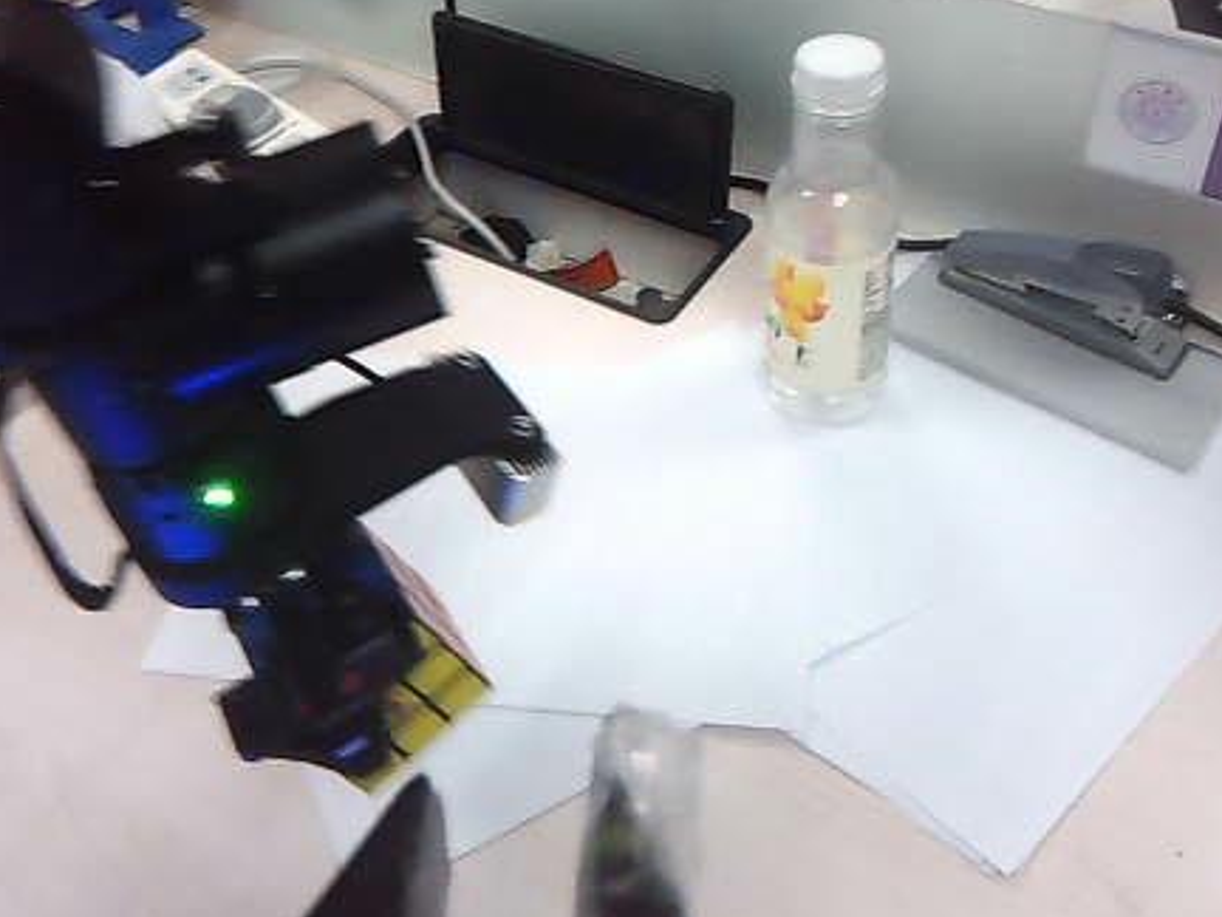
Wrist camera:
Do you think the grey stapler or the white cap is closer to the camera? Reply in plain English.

Of the grey stapler and the white cap, the one in front from the camera's view is the white cap.

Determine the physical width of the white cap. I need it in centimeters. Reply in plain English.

To grasp the white cap, the gripper must open about 4.0 cm.

